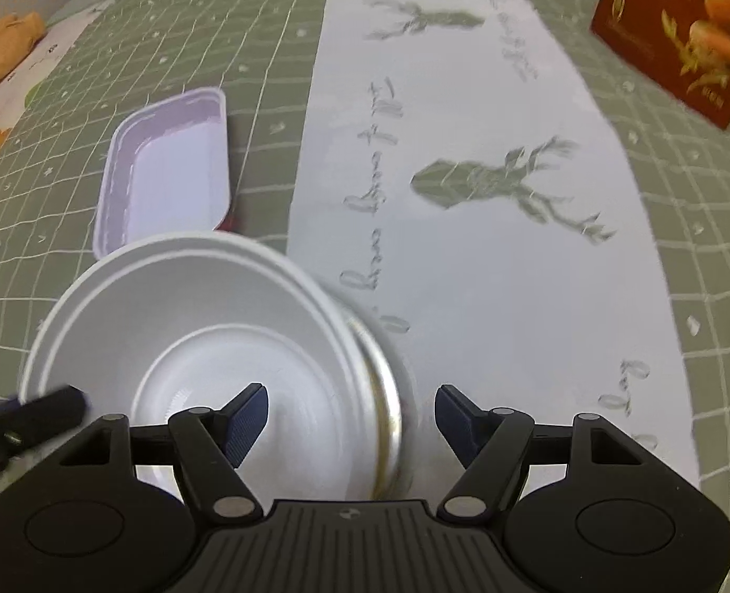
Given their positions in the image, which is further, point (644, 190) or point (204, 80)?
point (204, 80)

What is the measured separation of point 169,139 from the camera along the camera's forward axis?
1.059ft

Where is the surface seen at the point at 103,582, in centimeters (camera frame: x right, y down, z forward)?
(-3.5, 3.9, 3.3)

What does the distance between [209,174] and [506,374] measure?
0.27 meters

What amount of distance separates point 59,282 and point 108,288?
220 millimetres

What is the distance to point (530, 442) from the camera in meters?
0.08

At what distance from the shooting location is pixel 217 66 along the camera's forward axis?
0.38m

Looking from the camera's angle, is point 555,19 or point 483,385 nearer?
point 483,385

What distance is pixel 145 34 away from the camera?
17.77 inches

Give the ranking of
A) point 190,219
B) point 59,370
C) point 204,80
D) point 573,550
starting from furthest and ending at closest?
point 204,80 > point 190,219 > point 59,370 > point 573,550

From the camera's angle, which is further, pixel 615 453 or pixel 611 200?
pixel 611 200

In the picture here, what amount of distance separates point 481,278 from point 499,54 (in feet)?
0.95

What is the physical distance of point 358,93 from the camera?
1.106 ft

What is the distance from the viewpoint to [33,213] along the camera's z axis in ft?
1.01

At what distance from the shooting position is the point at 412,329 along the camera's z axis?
0.795 ft

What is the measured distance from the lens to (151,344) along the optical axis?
142mm

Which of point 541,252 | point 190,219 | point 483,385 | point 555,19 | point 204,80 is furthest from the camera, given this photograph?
point 555,19

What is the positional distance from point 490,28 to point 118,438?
52.8 centimetres

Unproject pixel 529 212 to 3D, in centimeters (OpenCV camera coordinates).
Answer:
(12.3, -6.3, 27.1)

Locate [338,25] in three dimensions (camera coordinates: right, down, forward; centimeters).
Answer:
(-2.9, -33.5, 40.0)

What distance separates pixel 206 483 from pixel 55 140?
0.54 metres

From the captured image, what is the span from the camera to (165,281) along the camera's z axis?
0.14 metres

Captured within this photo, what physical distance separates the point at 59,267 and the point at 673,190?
57.7 cm
